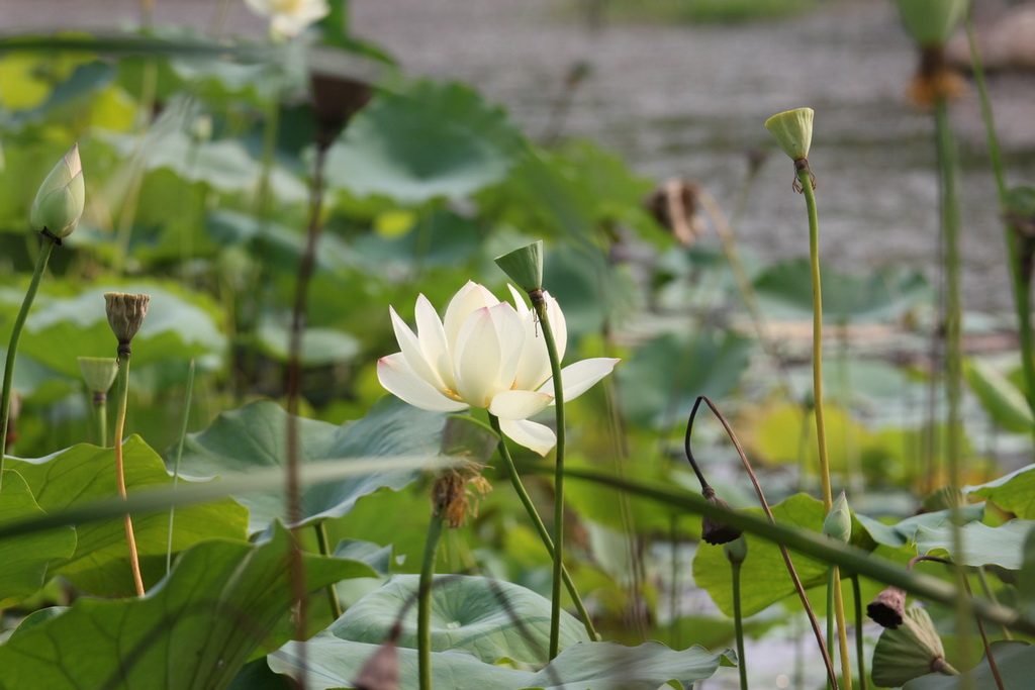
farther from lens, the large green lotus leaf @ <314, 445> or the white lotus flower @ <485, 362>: the large green lotus leaf
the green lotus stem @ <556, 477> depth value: 4.4 feet
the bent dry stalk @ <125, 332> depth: 4.7 feet
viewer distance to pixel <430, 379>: 4.9 feet
